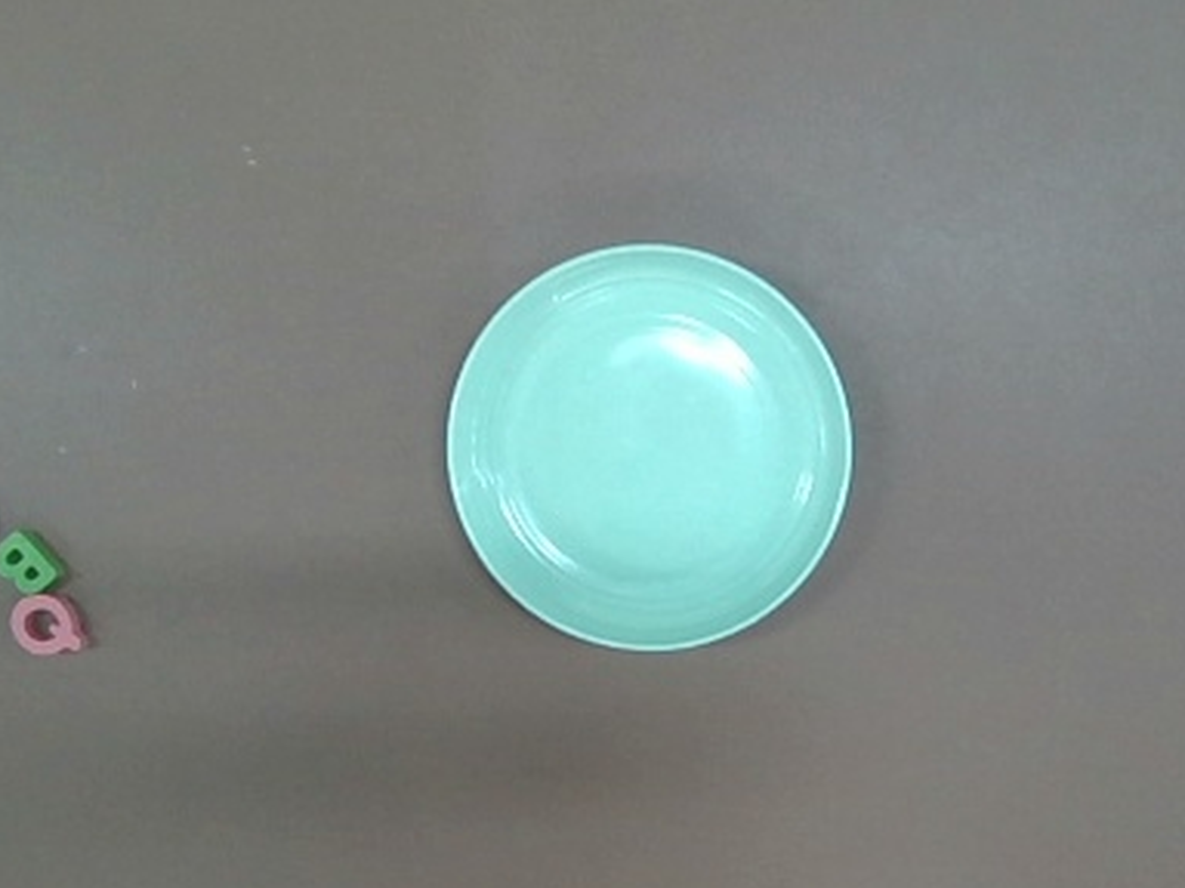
Question: Judging by the image, how wide do you think the green plate near (649, 445) is? Reply in plain English.
Answer: Around 199 millimetres across.

Question: At what distance from the camera does the green plate near (649, 445) appear? Reply in plain English.
Answer: Depth: 606 millimetres.

